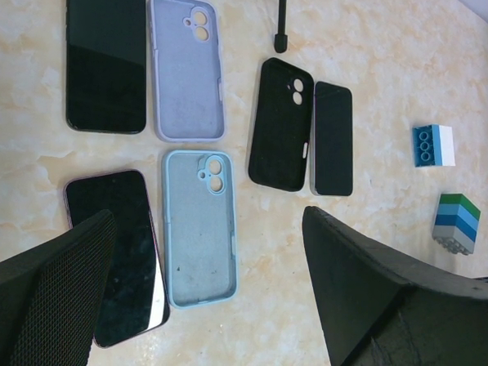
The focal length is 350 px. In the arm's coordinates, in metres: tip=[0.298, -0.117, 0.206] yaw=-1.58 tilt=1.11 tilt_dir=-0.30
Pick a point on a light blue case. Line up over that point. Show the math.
Light blue case: pixel (198, 207)
Where the gripper would land: (102, 220)
Gap right in the picture ~ 0.093 m
Gap up in the picture ~ 0.014 m
Picture right, in the arm's axes = (cos(yaw), sin(yaw)) = (cos(-1.58), sin(-1.58)) = (-0.009, -1.000)
Picture up, in the arm's axes = (-sin(yaw), cos(yaw)) = (1.000, -0.009)
Move = gap right * picture right + gap up * picture up = 0.093 * (-0.009, -1.000) + 0.014 * (1.000, -0.009) = (0.013, -0.093) m
Target = tip + move = (0.298, -0.117) + (0.013, -0.093) = (0.311, -0.210) m
Distance to move = sqrt(0.013**2 + (-0.093)**2) = 0.094 m
Lined up before moving (within 0.02 m)? 0.094 >= 0.02, so no
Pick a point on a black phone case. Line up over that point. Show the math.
Black phone case: pixel (282, 117)
Where the gripper would land: (102, 220)
Gap right in the picture ~ 0.201 m
Gap up in the picture ~ 0.124 m
Picture right, in the arm's axes = (cos(yaw), sin(yaw)) = (cos(-1.58), sin(-1.58)) = (-0.009, -1.000)
Picture up, in the arm's axes = (-sin(yaw), cos(yaw)) = (1.000, -0.009)
Move = gap right * picture right + gap up * picture up = 0.201 * (-0.009, -1.000) + 0.124 * (1.000, -0.009) = (0.122, -0.202) m
Target = tip + move = (0.298, -0.117) + (0.122, -0.202) = (0.420, -0.319) m
Distance to move = sqrt(0.122**2 + (-0.202)**2) = 0.236 m
Lined up before moving (within 0.02 m)? 0.236 >= 0.02, so no
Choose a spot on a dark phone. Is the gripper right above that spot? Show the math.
Dark phone: pixel (333, 136)
Where the gripper would land: (102, 220)
Gap right in the picture ~ 0.283 m
Gap up in the picture ~ 0.110 m
Picture right, in the arm's axes = (cos(yaw), sin(yaw)) = (cos(-1.58), sin(-1.58)) = (-0.009, -1.000)
Picture up, in the arm's axes = (-sin(yaw), cos(yaw)) = (1.000, -0.009)
Move = gap right * picture right + gap up * picture up = 0.283 * (-0.009, -1.000) + 0.110 * (1.000, -0.009) = (0.107, -0.284) m
Target = tip + move = (0.298, -0.117) + (0.107, -0.284) = (0.405, -0.401) m
Distance to move = sqrt(0.107**2 + (-0.284)**2) = 0.303 m
Lined up (within 0.02 m)? 0.303 >= 0.02, so no
